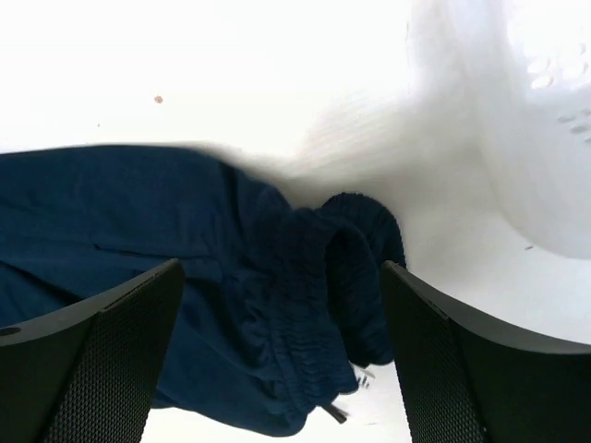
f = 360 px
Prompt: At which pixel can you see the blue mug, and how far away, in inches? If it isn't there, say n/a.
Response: n/a

Prompt: How far does the camera sit from the spot at x=141, y=369? [inches] Round it.
Response: I'd say 4 inches.

Prompt: What's the range from the camera to the spot at x=457, y=95? [inches] Round it.
Response: I'd say 8 inches.

Prompt: Locate a ribbed waistband and estimate the distance from the camera (inches). If it isn't there, say n/a.
Response: x=324, y=305, 9 inches

